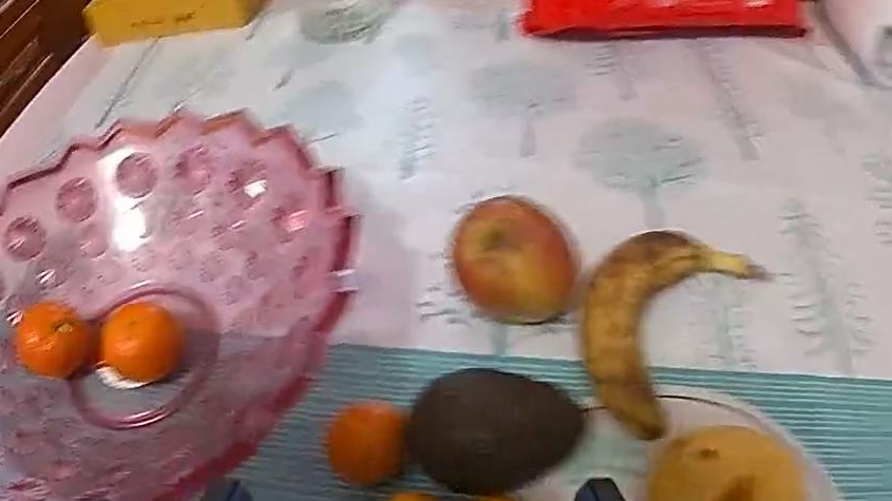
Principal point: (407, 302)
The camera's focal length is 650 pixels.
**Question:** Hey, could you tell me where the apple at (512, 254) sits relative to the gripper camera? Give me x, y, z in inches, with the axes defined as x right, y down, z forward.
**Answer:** (1.9, -1.3, 12.3)

